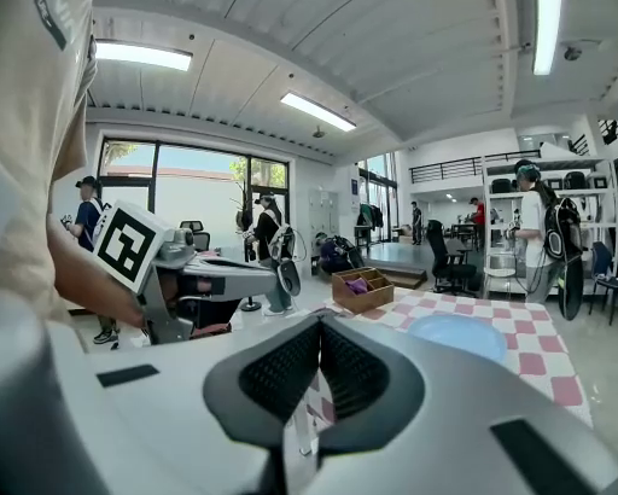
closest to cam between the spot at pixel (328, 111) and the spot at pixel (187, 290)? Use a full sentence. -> Of the two, the spot at pixel (328, 111) and the spot at pixel (187, 290), the one nearest the camera is the spot at pixel (187, 290).
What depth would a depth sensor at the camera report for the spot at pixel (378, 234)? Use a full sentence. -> Judging by eye, the spot at pixel (378, 234) is 5.42 m from the camera.
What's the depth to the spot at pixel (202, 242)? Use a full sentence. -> The camera sees the spot at pixel (202, 242) at a depth of 2.49 m.
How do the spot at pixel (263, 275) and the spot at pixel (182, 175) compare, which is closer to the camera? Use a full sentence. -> Of the spot at pixel (263, 275) and the spot at pixel (182, 175), the lower depth value goes to the spot at pixel (263, 275).
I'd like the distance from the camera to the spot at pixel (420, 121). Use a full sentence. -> From the viewpoint of this photo, the spot at pixel (420, 121) is 2.34 m away.
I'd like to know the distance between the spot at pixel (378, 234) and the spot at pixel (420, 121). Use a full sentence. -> The segment joining the spot at pixel (378, 234) and the spot at pixel (420, 121) has a length of 3.56 m.
